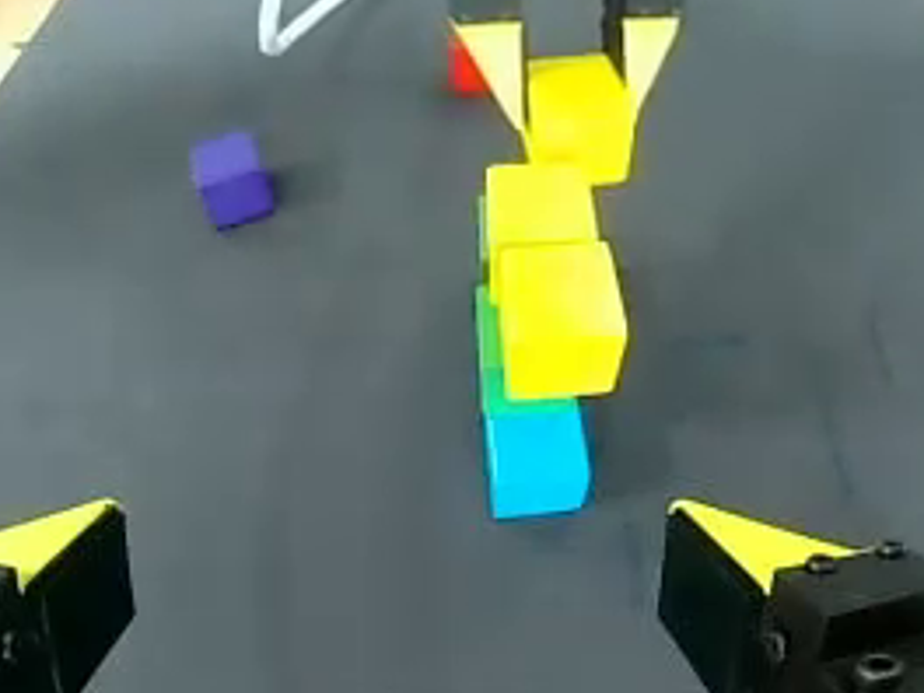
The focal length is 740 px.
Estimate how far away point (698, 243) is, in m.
0.31
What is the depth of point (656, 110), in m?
0.36
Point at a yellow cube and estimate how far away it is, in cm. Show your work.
Pixel: (565, 306)
Endpoints: (554, 246), (569, 395)
Apparent span = √((569 − 554)² + (395 − 246)²) = 150 px
Actual span ≈ 4.0 cm
Depth = focal length × actual span / apparent span = 740 × 4.0 / 150 = 19.7 cm
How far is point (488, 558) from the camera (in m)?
0.23
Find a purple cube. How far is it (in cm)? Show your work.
Pixel: (225, 166)
Endpoints: (213, 138), (249, 217)
Apparent span = √((249 − 213)² + (217 − 138)²) = 87 px
Actual span ≈ 4.1 cm
Depth = focal length × actual span / apparent span = 740 × 4.1 / 87 = 34.9 cm
